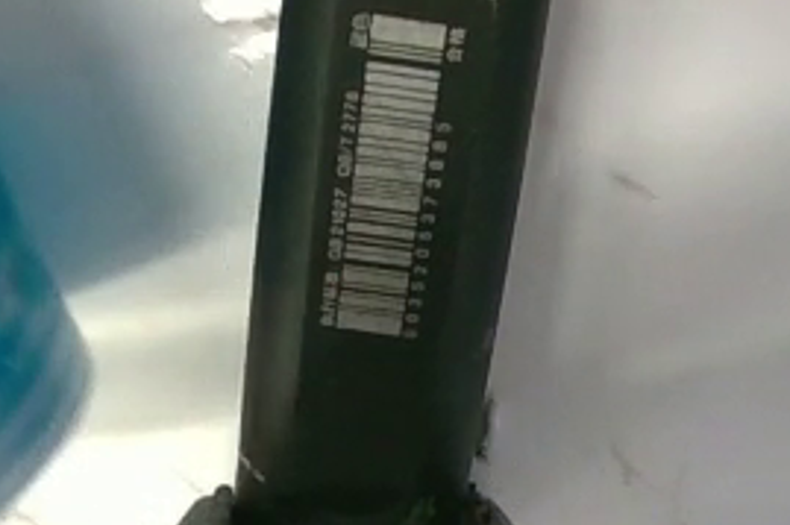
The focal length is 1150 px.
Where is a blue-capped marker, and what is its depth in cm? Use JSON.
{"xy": [412, 24], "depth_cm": 10.1}
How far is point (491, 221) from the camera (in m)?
0.112
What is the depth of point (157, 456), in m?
0.156
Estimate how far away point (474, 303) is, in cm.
11.6
